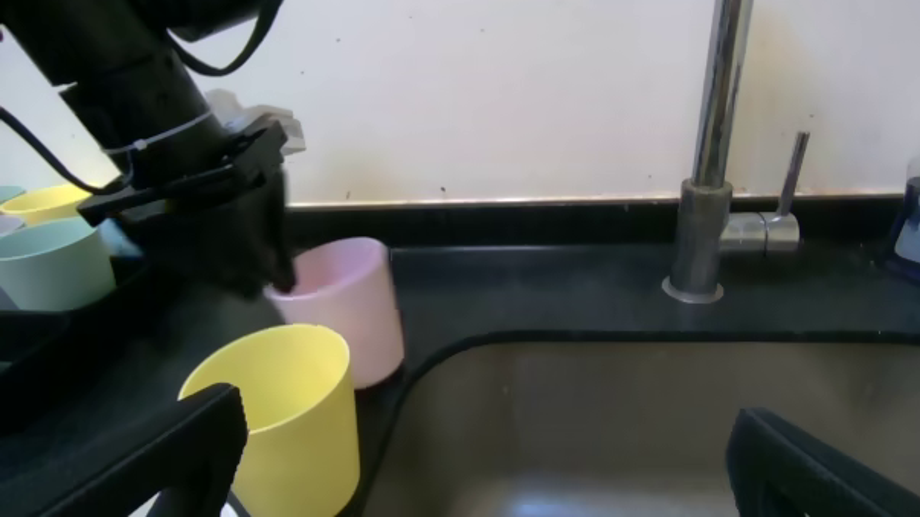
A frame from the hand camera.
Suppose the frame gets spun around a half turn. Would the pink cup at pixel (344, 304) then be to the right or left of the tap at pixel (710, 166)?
Right

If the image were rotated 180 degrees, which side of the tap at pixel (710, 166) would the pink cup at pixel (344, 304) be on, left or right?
Right

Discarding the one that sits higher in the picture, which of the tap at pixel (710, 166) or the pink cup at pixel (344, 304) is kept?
The pink cup

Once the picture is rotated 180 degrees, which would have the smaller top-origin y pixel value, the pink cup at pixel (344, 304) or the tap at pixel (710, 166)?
The pink cup

